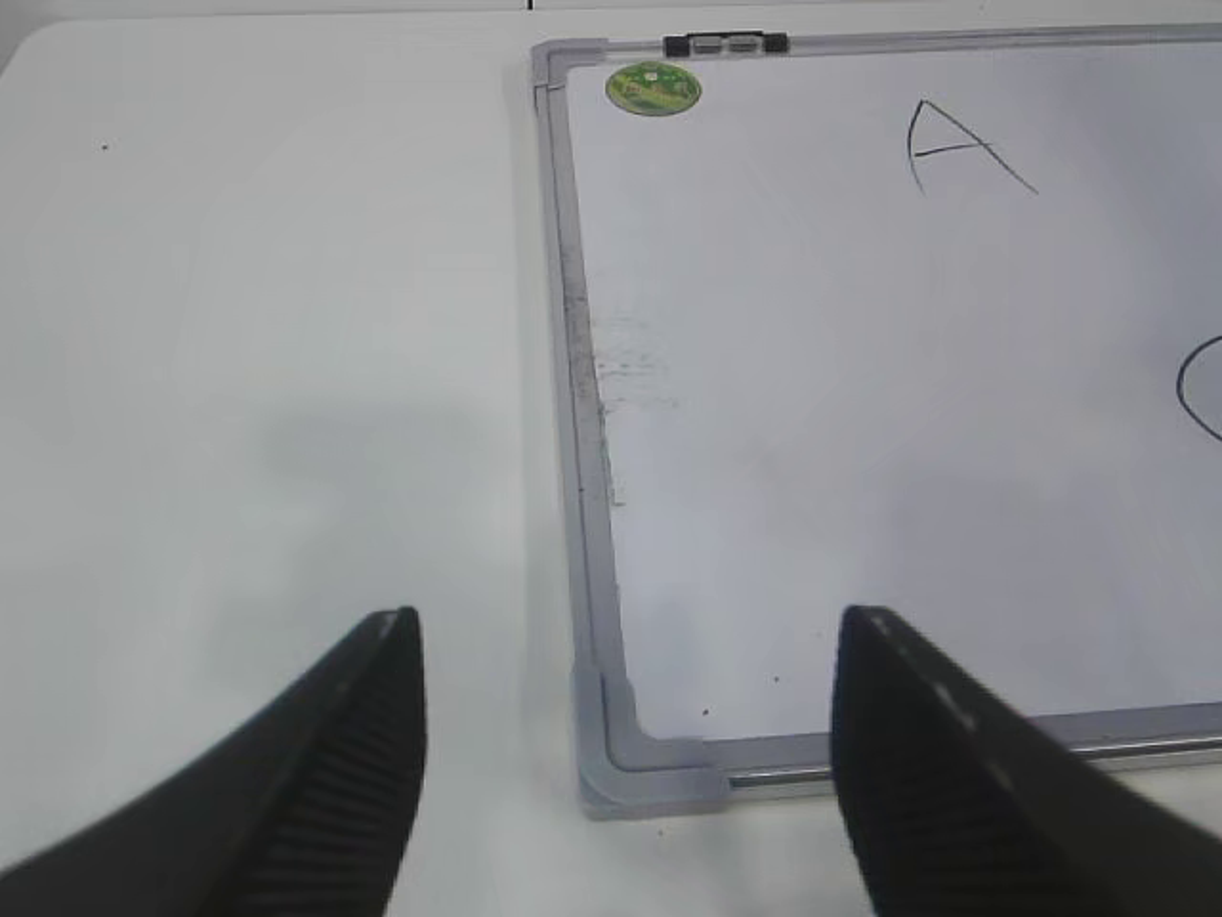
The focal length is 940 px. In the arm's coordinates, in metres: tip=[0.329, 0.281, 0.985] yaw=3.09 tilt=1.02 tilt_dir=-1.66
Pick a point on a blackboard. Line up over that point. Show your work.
Blackboard: at (608, 575)
Going straight down, the gripper lands: below the image
Error right in the image: about 0.008 m
Error up in the image: about 0.118 m
Image right, in the arm's axes = (cos(yaw), sin(yaw)) = (cos(3.09), sin(3.09)) = (-0.999, 0.052)
Image up, in the arm's axes = (-sin(yaw), cos(yaw)) = (-0.052, -0.999)
Move = error right * image right + error up * image up = 0.008 * (-0.999, 0.052) + 0.118 * (-0.052, -0.999) = (-0.014, -0.117) m
Goal = tip + move = (0.329, 0.281) + (-0.014, -0.117) = (0.315, 0.164) m
Length of the move = sqrt((-0.014)^2 + (-0.117)^2) = 0.118 m
Lined up before the move (within 0.02 m)? 0.118 >= 0.02, so no
